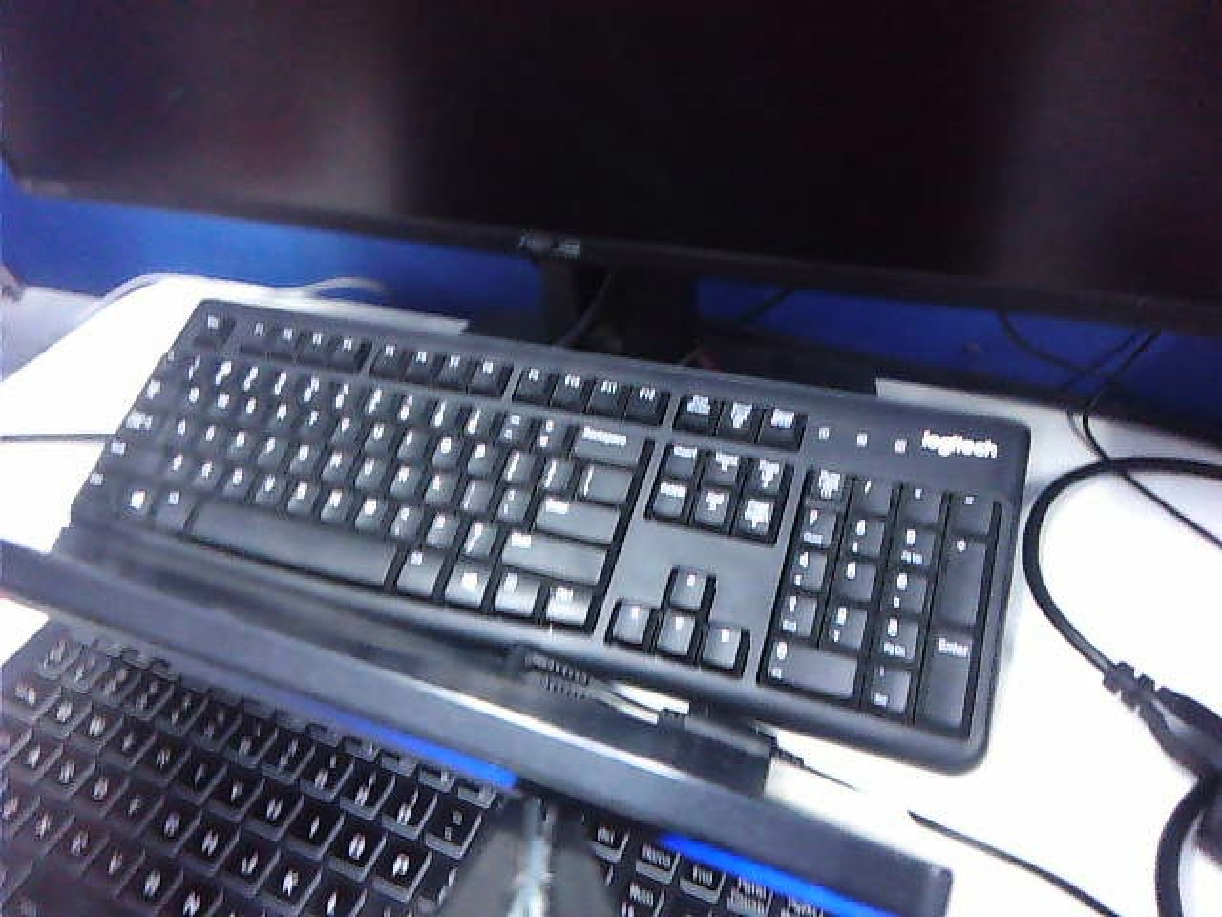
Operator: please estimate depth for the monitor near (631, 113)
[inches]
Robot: around 11.9 inches
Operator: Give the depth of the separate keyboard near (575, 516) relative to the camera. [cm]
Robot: around 38.4 centimetres
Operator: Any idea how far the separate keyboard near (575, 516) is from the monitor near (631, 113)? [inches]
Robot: around 6.6 inches
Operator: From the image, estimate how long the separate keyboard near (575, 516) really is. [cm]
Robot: around 44.0 centimetres
